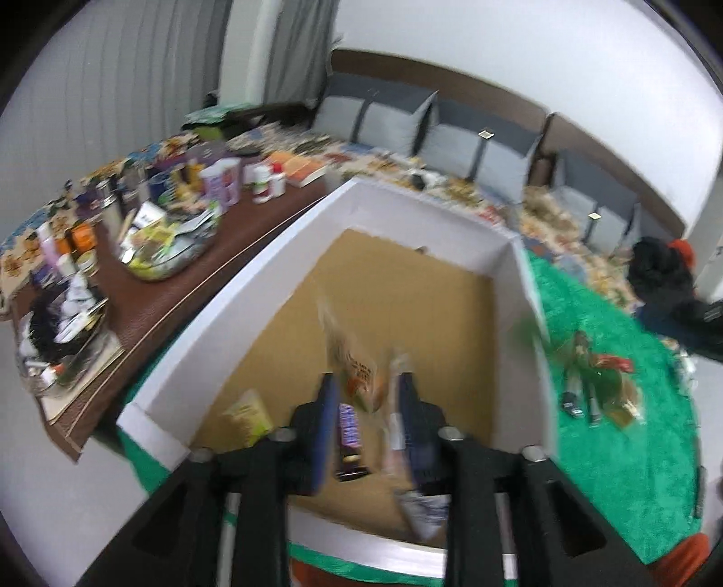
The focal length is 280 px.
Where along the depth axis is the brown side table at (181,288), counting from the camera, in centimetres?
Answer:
44.1 centimetres.
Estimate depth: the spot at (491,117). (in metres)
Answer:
1.046 metres.
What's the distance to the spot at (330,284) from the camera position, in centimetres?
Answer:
40.4 centimetres.
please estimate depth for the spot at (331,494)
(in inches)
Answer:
8.3 inches.
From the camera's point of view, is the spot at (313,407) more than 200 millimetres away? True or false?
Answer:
False.
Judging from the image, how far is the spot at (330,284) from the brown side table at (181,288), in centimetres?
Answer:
29.7 centimetres.
